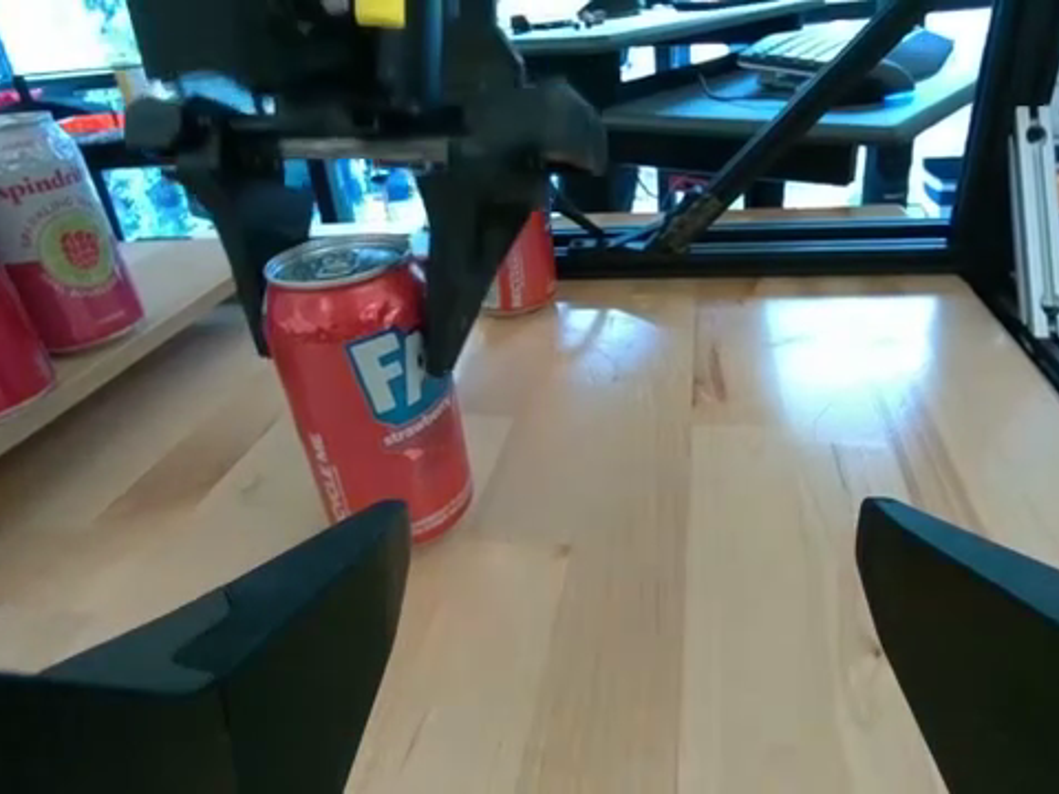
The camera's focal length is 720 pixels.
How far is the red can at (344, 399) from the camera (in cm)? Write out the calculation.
Actual size ~ 5.1 cm
Edges: (295, 414), (426, 375)
Size in pixels = sqrt((426 - 295)**2 + (414 - 375)**2) = 137 px
Distance from the camera = focal length * actual size / size in pixels = 720 * 5.1 / 137 = 26.8 cm
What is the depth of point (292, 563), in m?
0.081
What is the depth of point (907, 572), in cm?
9.0
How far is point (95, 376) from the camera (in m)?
0.391
